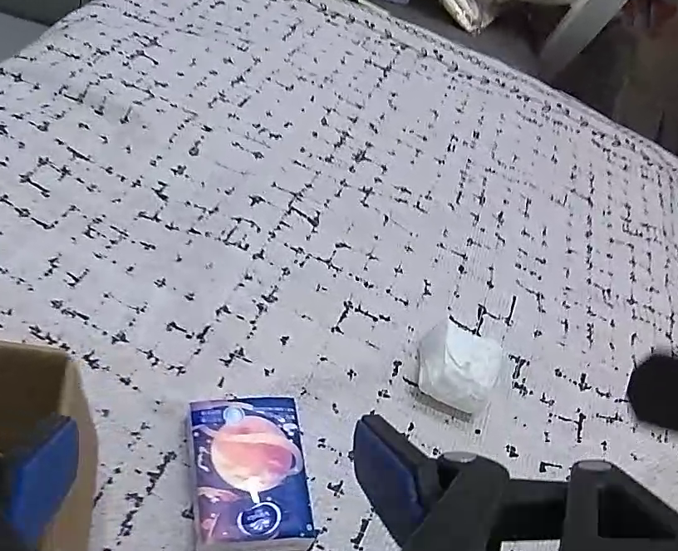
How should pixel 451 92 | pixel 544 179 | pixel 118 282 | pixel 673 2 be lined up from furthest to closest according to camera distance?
pixel 673 2, pixel 451 92, pixel 544 179, pixel 118 282

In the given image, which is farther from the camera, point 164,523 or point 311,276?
point 311,276

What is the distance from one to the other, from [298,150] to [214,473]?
0.262 meters

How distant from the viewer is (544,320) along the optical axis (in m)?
0.392

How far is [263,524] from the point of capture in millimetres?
246

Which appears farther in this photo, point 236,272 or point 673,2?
point 673,2

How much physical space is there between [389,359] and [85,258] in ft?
0.593

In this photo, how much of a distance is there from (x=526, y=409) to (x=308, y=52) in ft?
1.205

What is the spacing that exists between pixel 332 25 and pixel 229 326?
0.388 metres

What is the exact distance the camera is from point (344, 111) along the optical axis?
0.494m

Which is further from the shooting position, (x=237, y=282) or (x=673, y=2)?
(x=673, y=2)

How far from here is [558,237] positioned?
0.469 m

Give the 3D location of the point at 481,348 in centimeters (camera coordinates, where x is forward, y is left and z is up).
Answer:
(32.7, -7.8, -3.9)

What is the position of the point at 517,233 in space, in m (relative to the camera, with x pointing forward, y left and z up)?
(0.454, -0.136, 0.031)

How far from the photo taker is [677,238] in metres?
0.524

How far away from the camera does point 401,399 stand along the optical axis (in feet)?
1.071

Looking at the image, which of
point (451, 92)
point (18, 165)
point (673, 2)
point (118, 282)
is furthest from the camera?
point (673, 2)

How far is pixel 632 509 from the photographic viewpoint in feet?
0.278

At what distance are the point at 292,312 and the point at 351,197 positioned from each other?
11.1 centimetres

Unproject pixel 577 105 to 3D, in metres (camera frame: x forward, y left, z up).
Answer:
(0.621, -0.265, 0.181)

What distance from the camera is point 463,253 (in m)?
0.420

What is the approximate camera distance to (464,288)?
0.391 m

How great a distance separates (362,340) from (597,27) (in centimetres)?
60.4
